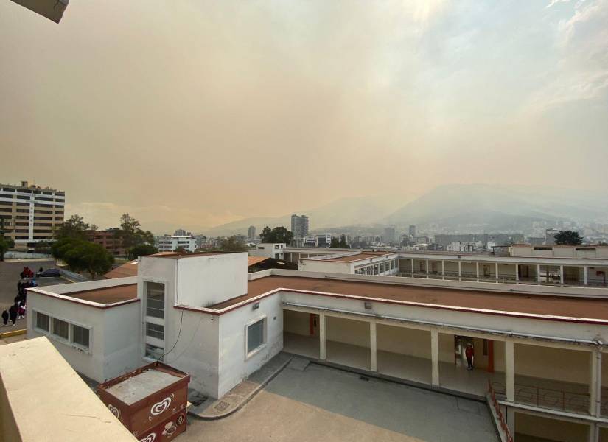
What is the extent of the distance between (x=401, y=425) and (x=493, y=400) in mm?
4097

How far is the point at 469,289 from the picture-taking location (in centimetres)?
1873

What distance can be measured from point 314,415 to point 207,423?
12.9 feet

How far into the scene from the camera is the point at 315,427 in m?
10.5

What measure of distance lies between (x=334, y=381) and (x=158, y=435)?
7.26 metres

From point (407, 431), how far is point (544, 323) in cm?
665

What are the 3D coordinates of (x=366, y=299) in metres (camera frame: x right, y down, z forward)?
(3.01, 3.78, 14.07)

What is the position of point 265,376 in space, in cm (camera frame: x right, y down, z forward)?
(-177, 722, 1354)

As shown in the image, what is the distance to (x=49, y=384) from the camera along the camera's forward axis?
2471mm

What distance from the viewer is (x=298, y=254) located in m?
62.6

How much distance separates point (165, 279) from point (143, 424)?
5843 mm

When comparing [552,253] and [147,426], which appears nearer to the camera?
[147,426]

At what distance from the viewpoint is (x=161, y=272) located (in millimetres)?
13695

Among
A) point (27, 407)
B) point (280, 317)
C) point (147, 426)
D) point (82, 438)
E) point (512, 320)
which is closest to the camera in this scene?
point (82, 438)

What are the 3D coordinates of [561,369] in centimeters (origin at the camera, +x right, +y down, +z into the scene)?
(1163, 670, 1319)

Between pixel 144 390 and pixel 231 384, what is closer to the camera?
pixel 144 390

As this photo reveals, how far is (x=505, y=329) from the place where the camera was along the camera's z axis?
11.7 metres

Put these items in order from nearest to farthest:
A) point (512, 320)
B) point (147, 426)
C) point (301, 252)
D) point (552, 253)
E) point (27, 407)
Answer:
point (27, 407) < point (147, 426) < point (512, 320) < point (552, 253) < point (301, 252)

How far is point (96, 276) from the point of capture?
152ft

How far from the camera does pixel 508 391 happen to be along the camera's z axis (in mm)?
11500

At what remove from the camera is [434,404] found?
38.6ft

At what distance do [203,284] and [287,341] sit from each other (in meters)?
6.45

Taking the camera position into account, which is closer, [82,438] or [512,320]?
[82,438]
